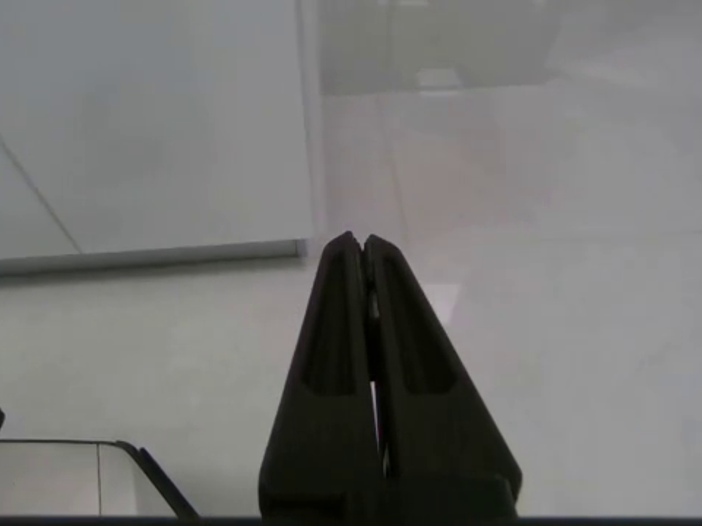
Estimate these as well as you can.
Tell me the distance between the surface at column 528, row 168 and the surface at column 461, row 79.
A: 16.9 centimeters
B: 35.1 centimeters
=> B
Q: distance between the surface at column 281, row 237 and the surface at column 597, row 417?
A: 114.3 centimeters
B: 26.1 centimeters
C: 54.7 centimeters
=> C
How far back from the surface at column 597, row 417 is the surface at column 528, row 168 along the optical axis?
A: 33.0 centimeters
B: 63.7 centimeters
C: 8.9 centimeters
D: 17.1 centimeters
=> A
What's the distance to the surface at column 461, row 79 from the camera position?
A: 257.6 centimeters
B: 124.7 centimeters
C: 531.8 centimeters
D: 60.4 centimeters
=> B
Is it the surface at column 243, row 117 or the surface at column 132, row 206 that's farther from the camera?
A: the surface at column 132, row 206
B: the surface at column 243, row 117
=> A
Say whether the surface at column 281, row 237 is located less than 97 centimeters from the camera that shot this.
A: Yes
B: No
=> A
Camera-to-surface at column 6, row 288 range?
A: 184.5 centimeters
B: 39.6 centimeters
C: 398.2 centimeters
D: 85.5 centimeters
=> D
